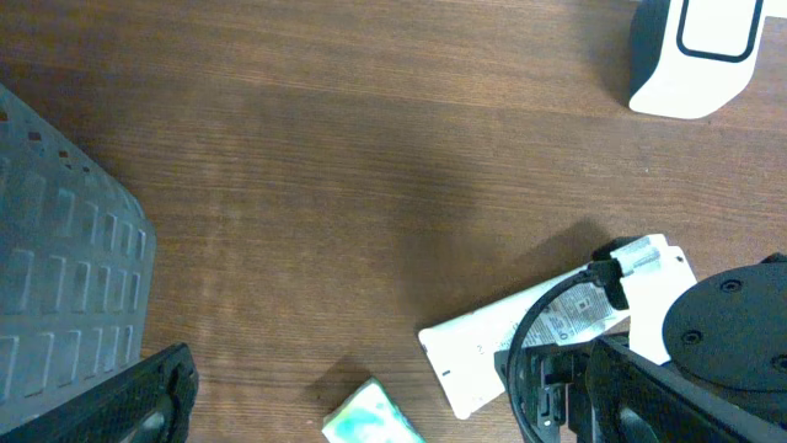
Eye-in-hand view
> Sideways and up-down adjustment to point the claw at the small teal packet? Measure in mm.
Left: 21 millimetres, then down: 193 millimetres
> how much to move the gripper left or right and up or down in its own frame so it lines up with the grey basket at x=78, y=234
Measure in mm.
Left: 172 millimetres, then down: 28 millimetres
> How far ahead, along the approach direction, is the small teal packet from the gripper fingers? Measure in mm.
132 millimetres
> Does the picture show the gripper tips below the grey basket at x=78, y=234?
Yes
